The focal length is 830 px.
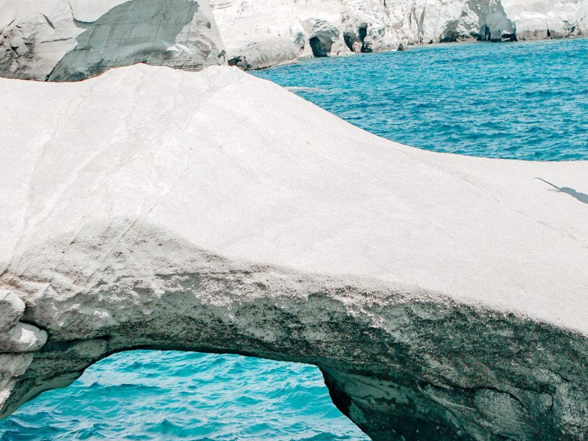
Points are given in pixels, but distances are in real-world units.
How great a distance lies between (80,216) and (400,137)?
727 inches

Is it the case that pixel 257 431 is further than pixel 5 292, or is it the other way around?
pixel 257 431

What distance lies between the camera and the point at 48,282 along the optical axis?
5.48m

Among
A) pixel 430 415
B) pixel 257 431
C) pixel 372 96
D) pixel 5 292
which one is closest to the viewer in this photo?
pixel 5 292

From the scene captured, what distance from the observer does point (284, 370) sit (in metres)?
10.2

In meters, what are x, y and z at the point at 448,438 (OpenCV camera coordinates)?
(1.26, 1.76, 6.81)

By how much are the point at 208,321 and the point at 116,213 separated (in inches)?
39.7

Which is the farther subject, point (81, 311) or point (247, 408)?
point (247, 408)

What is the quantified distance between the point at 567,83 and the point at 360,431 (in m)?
28.9

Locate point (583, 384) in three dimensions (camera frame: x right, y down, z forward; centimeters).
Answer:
(184, 104, 531)

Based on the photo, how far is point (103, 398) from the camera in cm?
969

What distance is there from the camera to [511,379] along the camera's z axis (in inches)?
220

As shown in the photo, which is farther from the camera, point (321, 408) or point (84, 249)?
point (321, 408)

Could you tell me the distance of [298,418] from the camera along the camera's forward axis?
29.3ft

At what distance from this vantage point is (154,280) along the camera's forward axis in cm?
563

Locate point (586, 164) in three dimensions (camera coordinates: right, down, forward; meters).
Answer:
(3.35, -0.65, 9.42)

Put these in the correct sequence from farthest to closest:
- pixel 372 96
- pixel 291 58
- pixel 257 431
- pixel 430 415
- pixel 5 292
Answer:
pixel 291 58, pixel 372 96, pixel 257 431, pixel 430 415, pixel 5 292

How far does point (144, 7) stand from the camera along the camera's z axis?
17.4m

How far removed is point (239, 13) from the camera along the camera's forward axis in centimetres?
5643

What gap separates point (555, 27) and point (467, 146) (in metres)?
51.4

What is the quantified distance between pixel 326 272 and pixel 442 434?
2189 mm

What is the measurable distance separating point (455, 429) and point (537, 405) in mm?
1124

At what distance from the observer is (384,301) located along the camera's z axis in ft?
18.0
